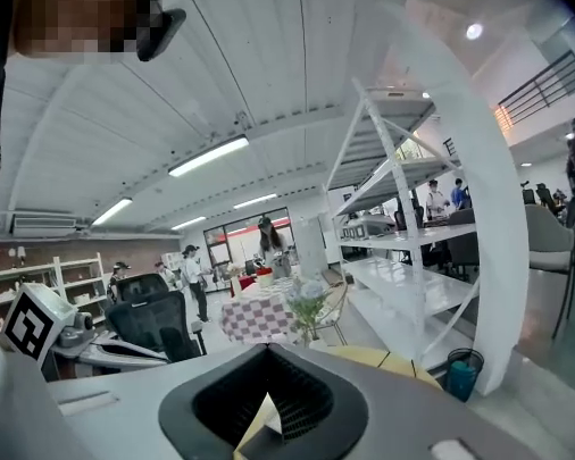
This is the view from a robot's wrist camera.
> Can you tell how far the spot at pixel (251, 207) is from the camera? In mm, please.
About 4266 millimetres
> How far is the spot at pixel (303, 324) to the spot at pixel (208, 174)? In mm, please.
About 3351 millimetres
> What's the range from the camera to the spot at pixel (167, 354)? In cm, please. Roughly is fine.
About 74 centimetres
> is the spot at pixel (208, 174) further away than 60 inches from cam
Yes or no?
Yes
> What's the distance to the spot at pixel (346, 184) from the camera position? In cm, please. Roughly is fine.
About 256 centimetres
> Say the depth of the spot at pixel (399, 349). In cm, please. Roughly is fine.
About 105 centimetres
